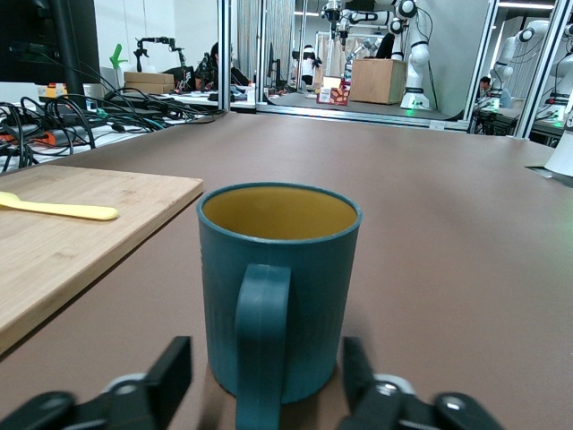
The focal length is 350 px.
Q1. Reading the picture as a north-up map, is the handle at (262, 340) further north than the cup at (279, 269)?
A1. no

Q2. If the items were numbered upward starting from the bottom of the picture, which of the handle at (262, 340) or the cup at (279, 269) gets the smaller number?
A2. the handle

